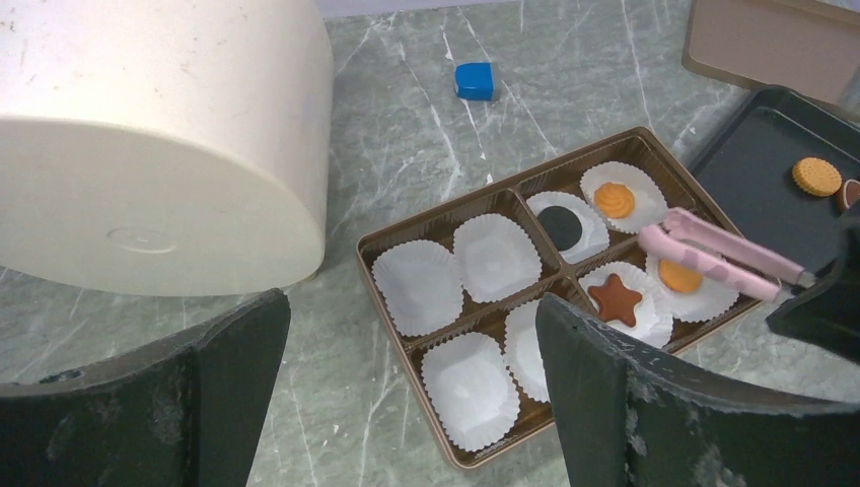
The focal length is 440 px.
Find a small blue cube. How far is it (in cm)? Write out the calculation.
Position in the image: (476, 88)
Opposite edges: (455, 81), (494, 81)
Apparent span = 494 − 455 = 39 px
Physical span ≈ 4.4 cm
Distance from the camera = focal length × physical span ÷ apparent span = 440 × 4.4 ÷ 39 = 49.6 cm
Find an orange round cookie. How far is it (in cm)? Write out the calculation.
Position in the image: (614, 195)
Opposite edges: (594, 200), (634, 200)
Apparent span = 634 − 594 = 40 px
Physical span ≈ 4.1 cm
Distance from the camera = focal length × physical span ÷ apparent span = 440 × 4.1 ÷ 40 = 45.1 cm
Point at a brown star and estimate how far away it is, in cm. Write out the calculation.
Position in the image: (617, 299)
Opposite edges: (595, 286), (635, 317)
Apparent span = √((635 − 595)² + (317 − 286)²) = 51 px
Physical span ≈ 4.5 cm
Distance from the camera = focal length × physical span ÷ apparent span = 440 × 4.5 ÷ 51 = 38.8 cm
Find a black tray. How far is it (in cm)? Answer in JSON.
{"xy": [780, 129], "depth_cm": 52.3}
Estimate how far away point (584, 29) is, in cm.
58.1
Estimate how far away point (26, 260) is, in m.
0.294
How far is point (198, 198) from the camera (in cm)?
23.9
